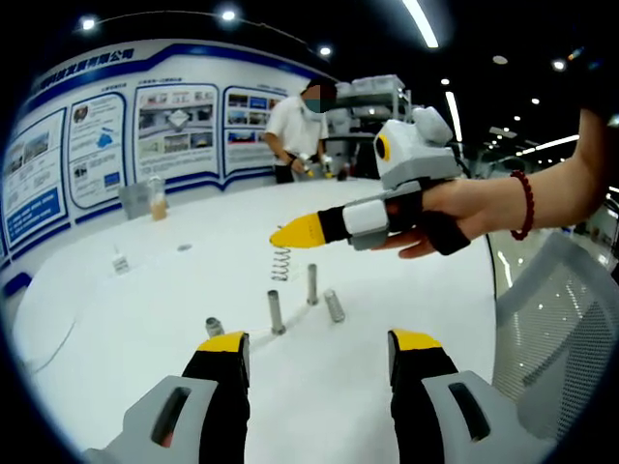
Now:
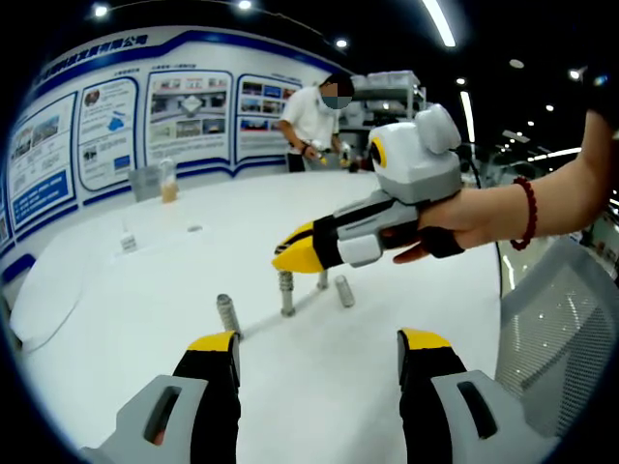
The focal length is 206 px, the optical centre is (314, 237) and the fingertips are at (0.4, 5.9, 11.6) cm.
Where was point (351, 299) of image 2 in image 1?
[341, 313]
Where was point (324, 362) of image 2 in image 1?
[316, 377]
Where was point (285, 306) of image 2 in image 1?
[275, 325]
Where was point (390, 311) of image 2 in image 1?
[381, 322]
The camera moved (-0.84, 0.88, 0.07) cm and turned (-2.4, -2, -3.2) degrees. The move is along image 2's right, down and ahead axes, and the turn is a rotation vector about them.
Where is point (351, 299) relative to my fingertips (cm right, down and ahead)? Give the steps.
Match in image 1: (341, 313)
Lens distortion: small
With the camera's turn undone = (341, 313) rotated by (2.4, 2, 3.2) degrees = (344, 305)
Shift in x = 344 − 351 = -7 px, too small to triangulate
Depth by eye ≈ 24.4 cm
Right of the camera ≈ 4.6 cm
Down from the camera ≈ 7.7 cm
From the fingertips = (right, down, depth) − fingertips = (4.6, 7.7, 24.4) − (0.4, 5.9, 11.6) = (4.2, 1.8, 12.8) cm
Between the fingers? no
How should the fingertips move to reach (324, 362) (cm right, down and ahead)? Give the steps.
Match in image 1: (316, 377)
Lens distortion: too large to triangulate
Depth by eye ≈ 16.8 cm
Right of the camera ≈ 0.9 cm
Down from the camera ≈ 11.9 cm
From the fingertips = (right, down, depth) − fingertips = (0.9, 11.9, 16.8) − (0.4, 5.9, 11.6) = (0.5, 6.0, 5.2) cm
Between the fingers? no
